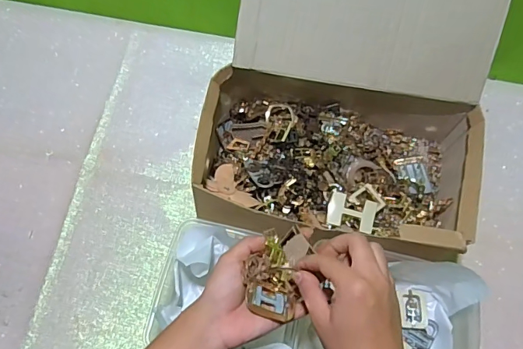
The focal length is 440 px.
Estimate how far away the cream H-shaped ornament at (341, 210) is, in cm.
53.7
